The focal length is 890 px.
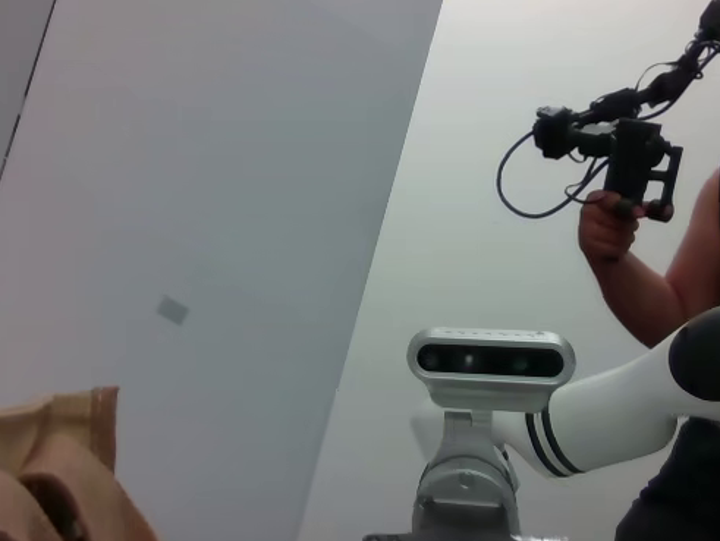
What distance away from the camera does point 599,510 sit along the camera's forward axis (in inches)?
96.99

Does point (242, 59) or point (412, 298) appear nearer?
point (242, 59)

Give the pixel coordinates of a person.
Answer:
(701, 522)

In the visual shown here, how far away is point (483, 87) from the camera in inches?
103.59

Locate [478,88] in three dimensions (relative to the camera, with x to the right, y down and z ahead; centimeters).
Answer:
(34.5, -53.1, 263.0)

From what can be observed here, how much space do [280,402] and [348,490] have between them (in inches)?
62.16

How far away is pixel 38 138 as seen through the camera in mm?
879

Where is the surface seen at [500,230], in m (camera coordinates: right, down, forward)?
(0.398, -0.112, 2.545)

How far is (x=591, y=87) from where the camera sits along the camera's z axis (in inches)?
103.27

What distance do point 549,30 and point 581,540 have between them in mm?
1450

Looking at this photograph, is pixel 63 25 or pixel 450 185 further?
pixel 450 185

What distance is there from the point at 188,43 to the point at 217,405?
0.377 meters

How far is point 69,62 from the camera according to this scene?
893 mm

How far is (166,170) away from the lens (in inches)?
35.86

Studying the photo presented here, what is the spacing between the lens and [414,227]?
2.541 m

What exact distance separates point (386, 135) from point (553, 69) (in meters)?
1.794

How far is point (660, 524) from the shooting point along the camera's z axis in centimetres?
120.0

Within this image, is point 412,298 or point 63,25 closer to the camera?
point 63,25
